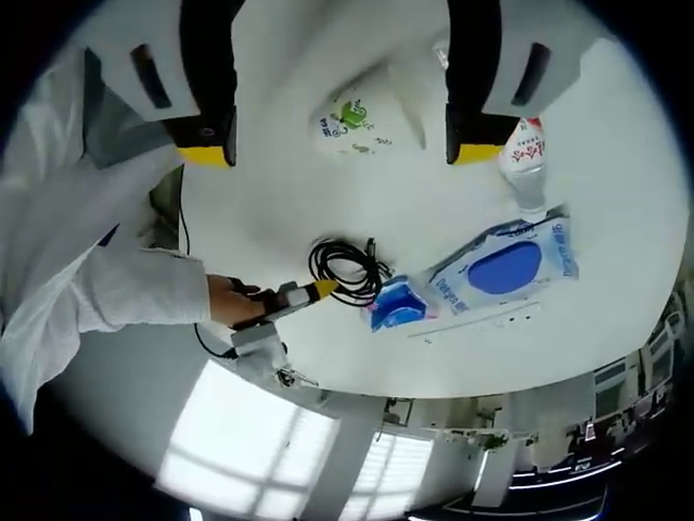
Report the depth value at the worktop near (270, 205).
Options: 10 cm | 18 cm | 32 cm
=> 32 cm
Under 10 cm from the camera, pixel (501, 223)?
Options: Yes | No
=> No
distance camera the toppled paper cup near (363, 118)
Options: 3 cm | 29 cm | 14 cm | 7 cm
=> 14 cm
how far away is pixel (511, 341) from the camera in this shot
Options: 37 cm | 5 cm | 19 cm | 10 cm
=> 37 cm
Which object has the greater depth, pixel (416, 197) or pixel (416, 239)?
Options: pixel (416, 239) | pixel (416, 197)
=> pixel (416, 239)
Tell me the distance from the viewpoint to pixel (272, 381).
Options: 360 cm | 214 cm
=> 214 cm
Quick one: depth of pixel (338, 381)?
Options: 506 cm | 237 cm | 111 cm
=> 111 cm
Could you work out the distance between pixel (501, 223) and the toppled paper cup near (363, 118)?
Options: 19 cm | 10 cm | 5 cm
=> 19 cm
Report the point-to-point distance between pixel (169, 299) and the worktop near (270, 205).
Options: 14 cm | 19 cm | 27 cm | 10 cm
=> 19 cm
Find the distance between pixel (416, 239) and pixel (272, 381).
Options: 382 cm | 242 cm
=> 242 cm
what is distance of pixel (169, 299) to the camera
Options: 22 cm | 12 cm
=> 22 cm
